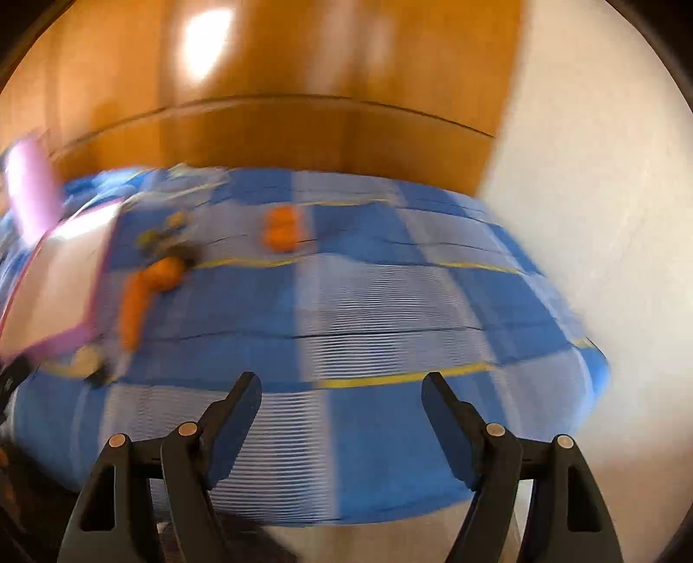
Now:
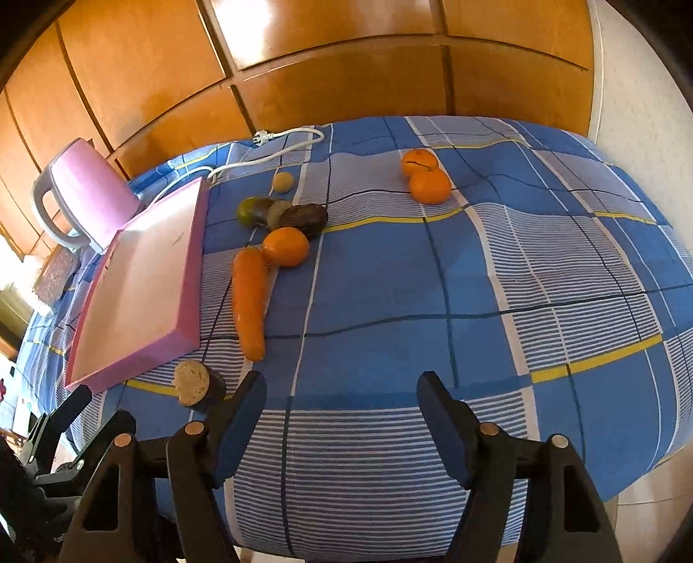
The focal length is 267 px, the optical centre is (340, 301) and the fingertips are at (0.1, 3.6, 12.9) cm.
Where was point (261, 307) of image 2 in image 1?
[141, 316]
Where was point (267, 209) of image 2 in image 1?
[157, 242]
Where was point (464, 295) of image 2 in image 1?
[283, 321]
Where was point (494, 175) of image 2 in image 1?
[350, 230]
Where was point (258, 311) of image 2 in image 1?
[139, 318]
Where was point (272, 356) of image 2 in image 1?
[145, 351]
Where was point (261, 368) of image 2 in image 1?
[135, 358]
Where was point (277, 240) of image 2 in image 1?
[159, 268]
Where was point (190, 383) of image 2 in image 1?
[83, 363]
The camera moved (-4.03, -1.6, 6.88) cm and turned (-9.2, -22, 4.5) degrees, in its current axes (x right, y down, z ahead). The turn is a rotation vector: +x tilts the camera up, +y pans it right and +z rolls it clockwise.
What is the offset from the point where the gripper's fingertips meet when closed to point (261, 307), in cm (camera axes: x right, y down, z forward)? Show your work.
Match in image 1: (141, 316)
Lens distortion: too large to triangulate
Depth ≈ 18.0 cm
Right of the camera ≈ -5.5 cm
Down from the camera ≈ 0.4 cm
From the fingertips = (right, down, depth) - fingertips = (-5.5, 0.4, 18.0) - (0.1, 3.6, 12.9) = (-5.6, -3.2, 5.1) cm
Between the fingers? no
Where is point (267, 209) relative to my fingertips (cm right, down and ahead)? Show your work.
Match in image 1: (157, 242)
Lens distortion: too large to triangulate
Depth ≈ 23.5 cm
Right of the camera ≈ -6.9 cm
Down from the camera ≈ -8.7 cm
From the fingertips = (right, down, depth) - fingertips = (-6.9, -8.7, 23.5) - (0.1, 3.6, 12.9) = (-7.0, -12.3, 10.6) cm
Between the fingers? no
